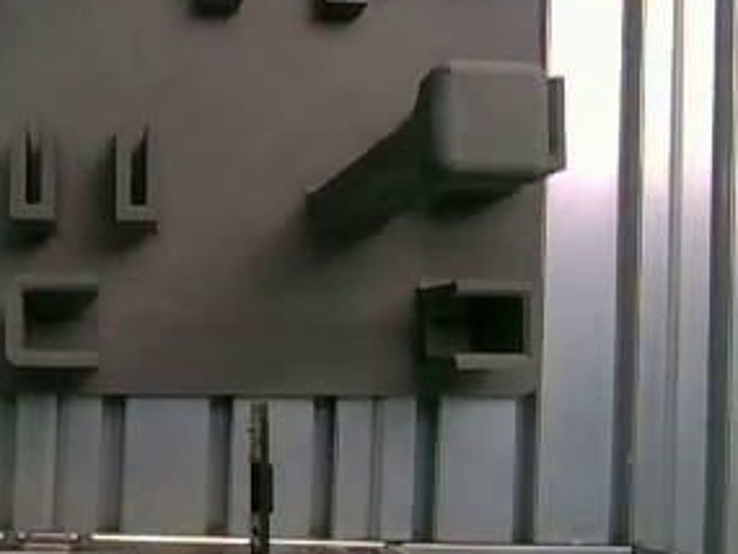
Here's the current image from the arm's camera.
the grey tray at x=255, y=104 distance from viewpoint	38.3 cm.
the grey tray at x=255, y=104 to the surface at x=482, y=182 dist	14.5 cm.
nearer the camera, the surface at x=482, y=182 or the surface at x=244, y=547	The surface at x=482, y=182.
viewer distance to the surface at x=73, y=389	35.7 cm.
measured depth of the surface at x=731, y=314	43.2 cm.
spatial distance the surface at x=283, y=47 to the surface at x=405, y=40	4.7 cm.
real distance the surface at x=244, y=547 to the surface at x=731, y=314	21.5 cm.
